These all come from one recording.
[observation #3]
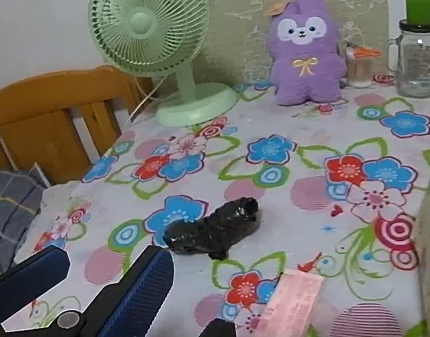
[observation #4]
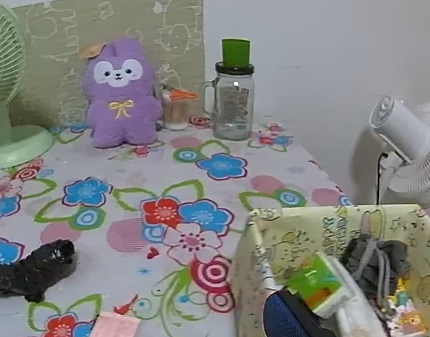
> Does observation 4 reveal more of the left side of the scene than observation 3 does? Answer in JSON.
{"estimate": "no"}
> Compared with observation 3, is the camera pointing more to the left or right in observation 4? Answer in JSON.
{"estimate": "right"}
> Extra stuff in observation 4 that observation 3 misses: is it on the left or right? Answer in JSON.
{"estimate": "right"}
